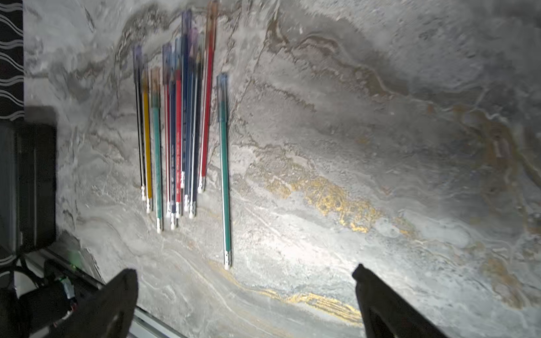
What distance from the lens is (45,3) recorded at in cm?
39.1

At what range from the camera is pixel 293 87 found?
20.5cm

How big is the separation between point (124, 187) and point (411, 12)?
1.239 feet

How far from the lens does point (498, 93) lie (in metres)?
0.155

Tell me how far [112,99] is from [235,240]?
0.914 ft

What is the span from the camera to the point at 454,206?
0.167 meters

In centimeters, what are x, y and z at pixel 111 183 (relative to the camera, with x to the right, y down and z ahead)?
(-25.2, 2.2, 32.6)

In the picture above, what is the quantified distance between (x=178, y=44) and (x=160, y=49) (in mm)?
36

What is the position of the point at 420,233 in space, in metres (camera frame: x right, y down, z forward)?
(0.109, 0.043, 0.176)

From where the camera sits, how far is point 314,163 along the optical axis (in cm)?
20.2

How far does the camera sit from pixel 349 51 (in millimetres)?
185

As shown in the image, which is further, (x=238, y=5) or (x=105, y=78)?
(x=105, y=78)

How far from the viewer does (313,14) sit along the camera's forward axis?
194 millimetres

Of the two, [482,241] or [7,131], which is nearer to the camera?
[482,241]

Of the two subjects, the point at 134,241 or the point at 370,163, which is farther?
the point at 134,241

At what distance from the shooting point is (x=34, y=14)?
1.350 ft

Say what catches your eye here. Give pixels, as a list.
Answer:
- clear caps (212, 9)

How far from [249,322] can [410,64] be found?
265mm
